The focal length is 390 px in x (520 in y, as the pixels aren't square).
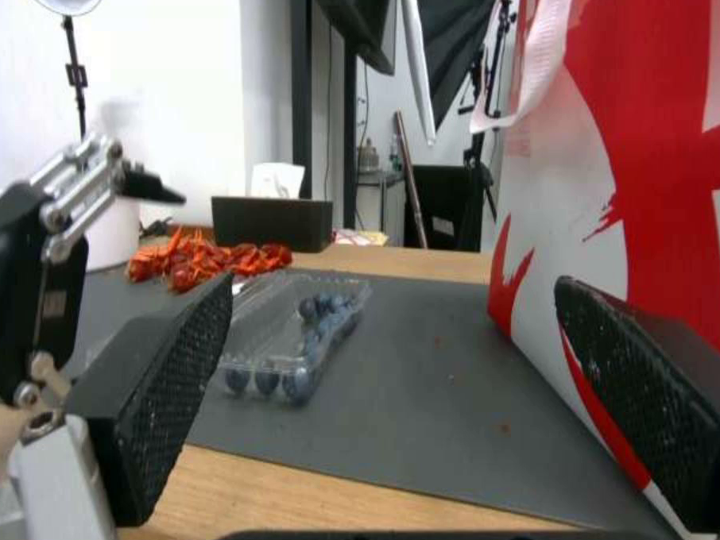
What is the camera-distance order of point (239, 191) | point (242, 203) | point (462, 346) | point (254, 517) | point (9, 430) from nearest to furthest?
point (254, 517)
point (9, 430)
point (462, 346)
point (242, 203)
point (239, 191)

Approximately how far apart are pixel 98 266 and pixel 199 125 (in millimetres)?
346

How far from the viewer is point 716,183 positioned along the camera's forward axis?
0.166 meters

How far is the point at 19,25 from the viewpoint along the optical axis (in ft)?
3.003

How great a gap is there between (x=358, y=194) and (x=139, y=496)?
1832mm

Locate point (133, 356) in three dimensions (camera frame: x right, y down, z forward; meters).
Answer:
(-0.048, 0.014, 0.081)

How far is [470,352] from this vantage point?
1.247 feet

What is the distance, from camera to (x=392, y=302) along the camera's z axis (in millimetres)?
505

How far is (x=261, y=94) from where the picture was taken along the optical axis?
93.0cm

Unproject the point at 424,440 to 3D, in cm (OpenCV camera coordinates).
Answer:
(4.4, 8.6, 26.0)

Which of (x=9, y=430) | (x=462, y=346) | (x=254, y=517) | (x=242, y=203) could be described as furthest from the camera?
(x=242, y=203)

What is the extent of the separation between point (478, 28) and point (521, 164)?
3.727 ft

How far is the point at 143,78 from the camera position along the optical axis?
2.904 feet

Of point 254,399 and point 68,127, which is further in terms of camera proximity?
point 68,127

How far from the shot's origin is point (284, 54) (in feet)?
3.334

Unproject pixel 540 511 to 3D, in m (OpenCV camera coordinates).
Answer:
(0.098, 0.098, 0.207)

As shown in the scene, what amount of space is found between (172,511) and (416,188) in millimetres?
2567

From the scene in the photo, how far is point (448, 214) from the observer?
8.798 ft

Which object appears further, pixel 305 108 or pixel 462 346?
pixel 305 108

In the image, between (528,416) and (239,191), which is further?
(239,191)

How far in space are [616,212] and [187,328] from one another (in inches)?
8.98

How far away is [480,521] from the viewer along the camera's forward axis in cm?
20.2

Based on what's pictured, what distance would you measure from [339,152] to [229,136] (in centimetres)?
64.4
